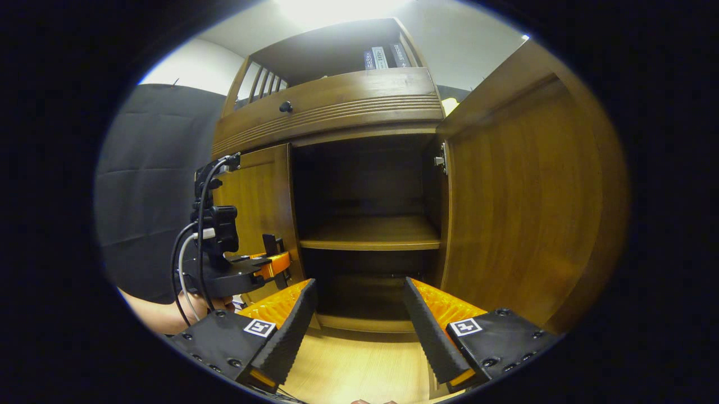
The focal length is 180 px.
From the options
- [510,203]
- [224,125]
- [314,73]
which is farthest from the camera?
[314,73]

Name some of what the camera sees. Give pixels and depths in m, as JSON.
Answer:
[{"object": "small black knob", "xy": [286, 107], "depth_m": 0.282}, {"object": "bare wooden shelf", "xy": [371, 235], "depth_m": 0.361}]

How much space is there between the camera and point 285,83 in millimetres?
650

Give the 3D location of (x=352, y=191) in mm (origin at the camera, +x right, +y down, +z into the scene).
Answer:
(-30, -60, 648)

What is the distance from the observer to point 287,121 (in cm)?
30.0

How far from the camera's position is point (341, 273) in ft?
2.252

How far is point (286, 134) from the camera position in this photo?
0.994ft

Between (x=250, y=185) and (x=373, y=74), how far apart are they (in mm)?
359

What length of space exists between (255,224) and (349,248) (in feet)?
0.699

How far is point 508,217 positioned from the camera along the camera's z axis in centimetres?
11.7

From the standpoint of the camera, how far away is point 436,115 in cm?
24.9

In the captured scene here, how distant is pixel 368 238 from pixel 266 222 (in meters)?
0.211

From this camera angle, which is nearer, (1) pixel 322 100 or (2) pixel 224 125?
(1) pixel 322 100

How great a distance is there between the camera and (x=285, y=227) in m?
0.326

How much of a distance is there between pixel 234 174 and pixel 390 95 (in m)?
0.377

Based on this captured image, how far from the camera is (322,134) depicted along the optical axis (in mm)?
298

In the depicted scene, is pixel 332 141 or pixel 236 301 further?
pixel 236 301

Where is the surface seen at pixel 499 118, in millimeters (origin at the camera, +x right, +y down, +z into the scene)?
(118, -85, 102)
